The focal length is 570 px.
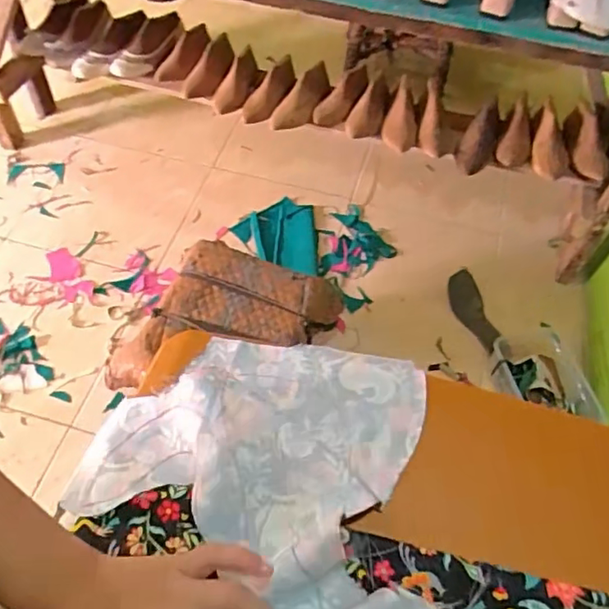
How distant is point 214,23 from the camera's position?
1.667m

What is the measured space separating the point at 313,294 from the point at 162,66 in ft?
2.455

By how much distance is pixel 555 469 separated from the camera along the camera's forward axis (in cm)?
46.3

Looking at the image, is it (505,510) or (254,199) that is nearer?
(505,510)

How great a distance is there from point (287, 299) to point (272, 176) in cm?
60.5

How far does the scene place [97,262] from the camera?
1.382 meters

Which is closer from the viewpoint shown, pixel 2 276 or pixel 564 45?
pixel 564 45

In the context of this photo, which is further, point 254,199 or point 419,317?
point 254,199

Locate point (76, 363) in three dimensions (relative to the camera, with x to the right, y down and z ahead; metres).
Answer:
(-0.492, 0.127, 1.228)

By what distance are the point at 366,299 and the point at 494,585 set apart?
0.963 metres

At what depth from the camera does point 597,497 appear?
45.5 cm

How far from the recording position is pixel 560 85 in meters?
1.703

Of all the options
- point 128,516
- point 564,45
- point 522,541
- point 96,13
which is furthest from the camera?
point 96,13

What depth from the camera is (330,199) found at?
1.499 m

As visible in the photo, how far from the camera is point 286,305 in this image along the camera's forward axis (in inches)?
41.06

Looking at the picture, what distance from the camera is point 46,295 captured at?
1.324 meters

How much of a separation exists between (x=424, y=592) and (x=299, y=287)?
72.2 centimetres

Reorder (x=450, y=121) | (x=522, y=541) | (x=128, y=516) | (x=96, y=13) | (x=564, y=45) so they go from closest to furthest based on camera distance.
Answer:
(x=128, y=516) → (x=522, y=541) → (x=564, y=45) → (x=450, y=121) → (x=96, y=13)

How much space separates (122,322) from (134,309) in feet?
0.137

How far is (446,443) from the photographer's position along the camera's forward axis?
475 millimetres

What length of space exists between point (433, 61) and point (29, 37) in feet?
3.456

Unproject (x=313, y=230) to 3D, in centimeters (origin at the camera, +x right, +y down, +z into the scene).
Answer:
(2.4, -19.1, 146.0)

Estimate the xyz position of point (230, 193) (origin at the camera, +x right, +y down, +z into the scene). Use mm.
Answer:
(-198, -297, 1516)
